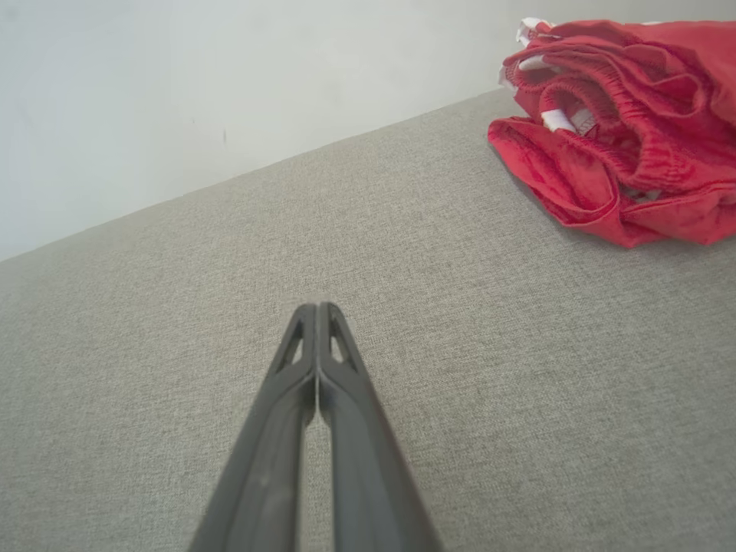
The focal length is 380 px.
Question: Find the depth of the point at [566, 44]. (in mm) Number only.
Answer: 212

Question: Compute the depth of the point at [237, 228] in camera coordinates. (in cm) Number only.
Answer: 30

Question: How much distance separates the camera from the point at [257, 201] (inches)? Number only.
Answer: 13

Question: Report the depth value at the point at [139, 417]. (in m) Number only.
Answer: 0.18

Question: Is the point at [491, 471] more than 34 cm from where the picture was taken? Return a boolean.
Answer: false

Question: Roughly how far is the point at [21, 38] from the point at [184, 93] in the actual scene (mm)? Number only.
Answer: 219

